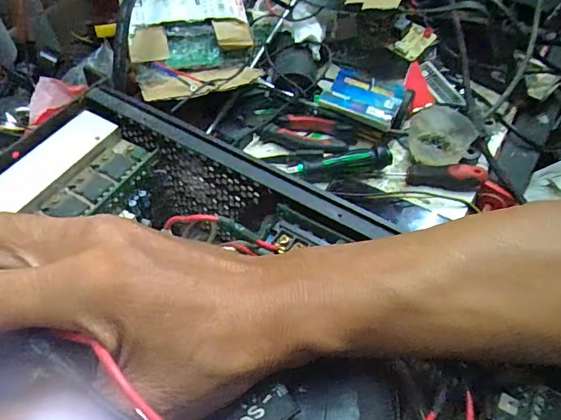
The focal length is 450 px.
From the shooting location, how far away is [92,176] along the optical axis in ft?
1.036

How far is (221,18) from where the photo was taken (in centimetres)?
49.4

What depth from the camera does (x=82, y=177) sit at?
0.314 m

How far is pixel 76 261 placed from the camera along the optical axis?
6.41 inches

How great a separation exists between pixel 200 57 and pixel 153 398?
413mm

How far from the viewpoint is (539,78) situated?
1.901 feet

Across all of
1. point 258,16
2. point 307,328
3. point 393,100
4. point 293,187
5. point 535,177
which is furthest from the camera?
point 535,177

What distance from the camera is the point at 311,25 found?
0.520 metres

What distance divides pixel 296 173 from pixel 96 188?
209 millimetres

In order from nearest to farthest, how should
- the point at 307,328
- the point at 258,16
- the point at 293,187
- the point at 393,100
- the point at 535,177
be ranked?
1. the point at 307,328
2. the point at 293,187
3. the point at 393,100
4. the point at 258,16
5. the point at 535,177

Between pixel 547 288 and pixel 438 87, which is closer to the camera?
pixel 547 288

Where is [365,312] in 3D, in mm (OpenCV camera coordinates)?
(37, 44, 195)

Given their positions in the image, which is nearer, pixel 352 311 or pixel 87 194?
pixel 352 311

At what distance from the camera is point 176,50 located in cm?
49.2

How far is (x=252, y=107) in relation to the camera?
525 mm

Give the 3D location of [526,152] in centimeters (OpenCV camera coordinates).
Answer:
(28.1, -6.5, 51.6)

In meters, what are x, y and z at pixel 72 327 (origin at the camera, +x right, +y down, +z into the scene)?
(-0.074, 0.042, 0.161)

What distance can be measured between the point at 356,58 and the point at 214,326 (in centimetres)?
48.6

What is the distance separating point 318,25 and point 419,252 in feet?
1.258

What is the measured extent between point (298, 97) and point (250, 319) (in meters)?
0.364

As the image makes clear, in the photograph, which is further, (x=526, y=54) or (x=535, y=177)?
(x=535, y=177)

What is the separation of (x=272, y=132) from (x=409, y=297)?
32.8cm

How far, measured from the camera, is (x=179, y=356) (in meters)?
0.174
